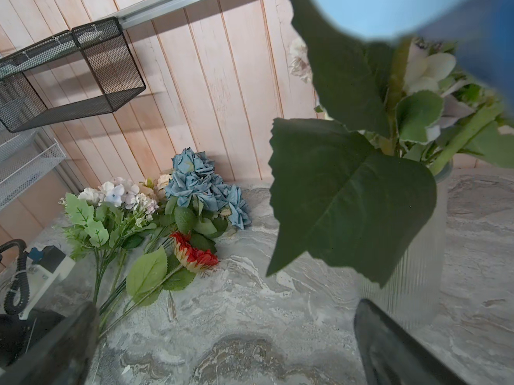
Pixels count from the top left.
**Question:** With y measured downward from the top of the image, whose center has the higher y number, the vase or the broad leaf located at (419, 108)? Return JSON.
**Answer:** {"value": "the vase"}

**Question:** When pixel columns are numbered from the left, which object has the smaller column index, the broad leaf or the red bloom? Return JSON.
**Answer:** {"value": "the red bloom"}

**Question:** After a left-right flip of the image, is the red bloom to the right or left of the broad leaf? Return JSON.
**Answer:** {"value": "right"}

**Question:** Which vertical line of a 3x3 composition grid lies closer to the vase: left or right? Return JSON.
**Answer:** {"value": "right"}

**Question:** If the photo were rotated 90 degrees clockwise, which would be further left: the broad leaf or the vase? Return JSON.
**Answer:** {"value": "the vase"}

**Question:** With two side-by-side cameras at this spot, which would have the bigger pixel offset between views: the vase or the broad leaf? Return JSON.
**Answer:** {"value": "the broad leaf"}

